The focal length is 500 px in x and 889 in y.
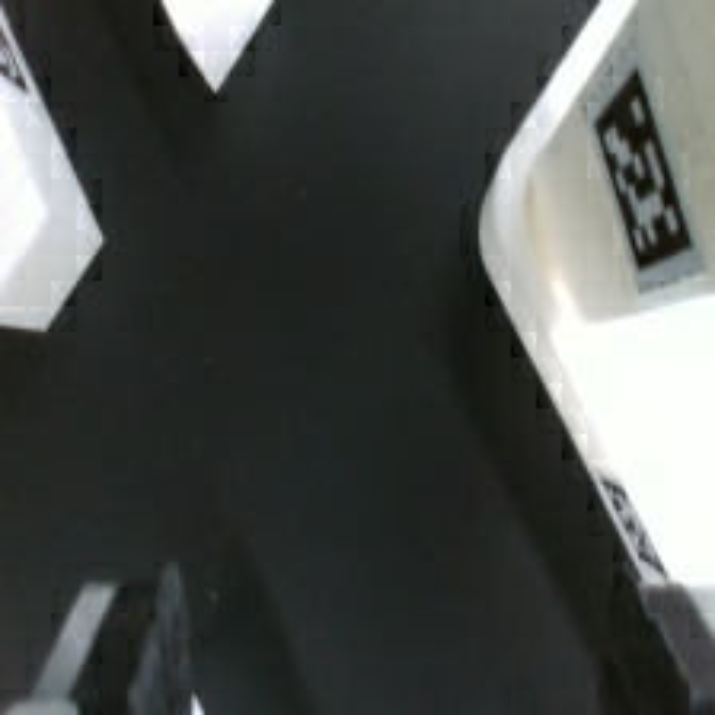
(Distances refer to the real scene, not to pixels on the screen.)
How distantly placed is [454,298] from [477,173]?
27mm

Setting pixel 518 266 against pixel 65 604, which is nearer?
pixel 518 266

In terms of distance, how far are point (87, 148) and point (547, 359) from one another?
173 millimetres

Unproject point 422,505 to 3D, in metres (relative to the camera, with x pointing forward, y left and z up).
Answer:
(0.181, -0.022, -0.031)

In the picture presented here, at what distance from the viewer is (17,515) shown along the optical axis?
0.191 meters

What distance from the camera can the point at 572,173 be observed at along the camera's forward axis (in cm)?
12.5

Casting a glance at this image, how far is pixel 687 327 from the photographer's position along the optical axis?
0.572 feet

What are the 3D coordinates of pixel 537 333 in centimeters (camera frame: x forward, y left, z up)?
(15.9, -5.5, 0.3)

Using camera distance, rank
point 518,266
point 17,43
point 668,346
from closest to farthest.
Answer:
point 518,266
point 668,346
point 17,43

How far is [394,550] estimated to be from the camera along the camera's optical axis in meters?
0.181

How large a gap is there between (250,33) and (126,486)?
0.346 feet

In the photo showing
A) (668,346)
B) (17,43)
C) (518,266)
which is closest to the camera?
(518,266)

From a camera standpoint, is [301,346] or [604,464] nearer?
[604,464]

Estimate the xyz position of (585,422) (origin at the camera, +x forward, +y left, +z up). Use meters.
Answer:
(0.158, -0.070, -0.012)

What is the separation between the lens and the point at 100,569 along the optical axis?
18.9cm

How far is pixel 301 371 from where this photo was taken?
0.607 ft

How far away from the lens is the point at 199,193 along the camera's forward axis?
189mm

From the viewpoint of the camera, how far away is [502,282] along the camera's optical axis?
0.169 m

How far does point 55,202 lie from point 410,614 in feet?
0.472

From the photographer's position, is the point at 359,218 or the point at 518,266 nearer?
the point at 518,266

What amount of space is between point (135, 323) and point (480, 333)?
128mm

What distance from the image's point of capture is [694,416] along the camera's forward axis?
0.174 m

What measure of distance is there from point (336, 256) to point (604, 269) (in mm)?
92
